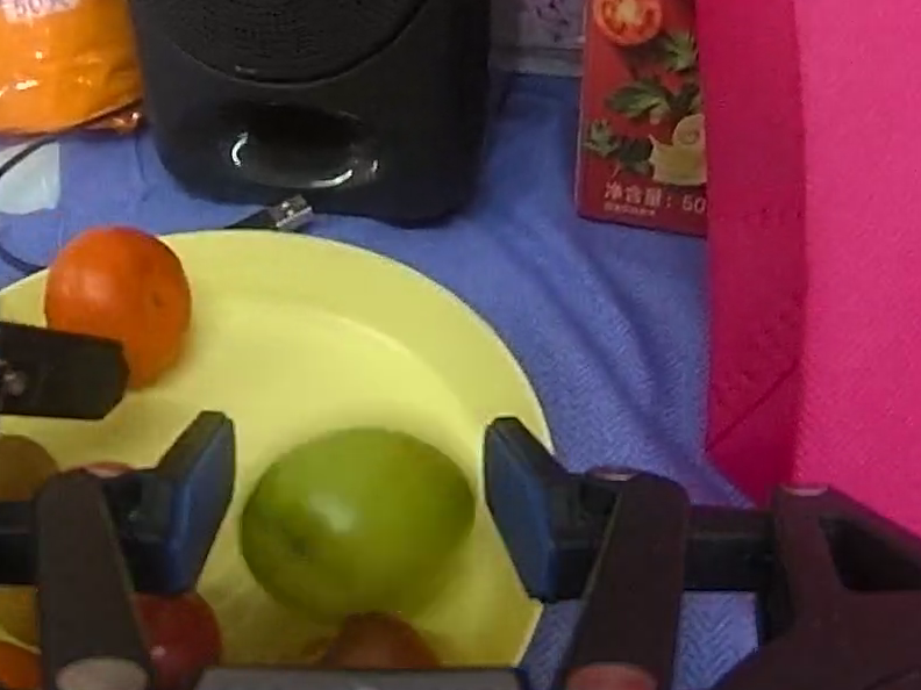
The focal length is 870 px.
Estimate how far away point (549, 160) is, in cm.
30.3
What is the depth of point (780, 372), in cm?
13.3
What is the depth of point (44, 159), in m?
0.344
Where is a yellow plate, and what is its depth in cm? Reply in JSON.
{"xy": [309, 335], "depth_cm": 23.5}
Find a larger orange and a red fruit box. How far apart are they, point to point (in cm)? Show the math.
Larger orange: pixel (115, 281), depth ≈ 21.1 cm
Red fruit box: pixel (639, 98), depth ≈ 24.5 cm
Gap across the image ≈ 15.3 cm
Depth gap = 24.5 - 21.1 = 3.4 cm
Total distance = √(gap across the image² + depth gap²) = √(15.3² + 3.4²) = 15.7 cm
